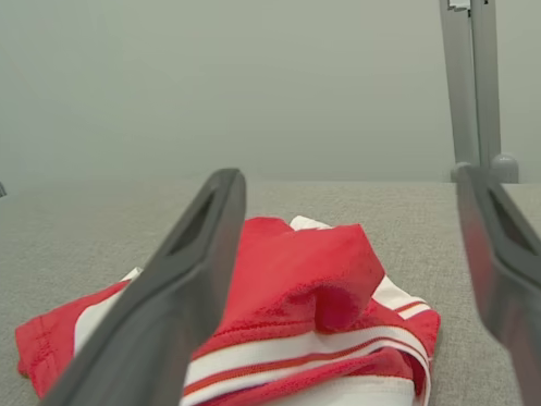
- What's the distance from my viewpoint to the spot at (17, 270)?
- around 20 inches
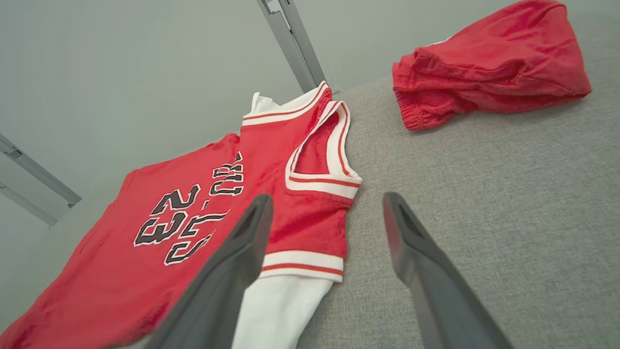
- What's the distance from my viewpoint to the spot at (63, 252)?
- around 17 inches
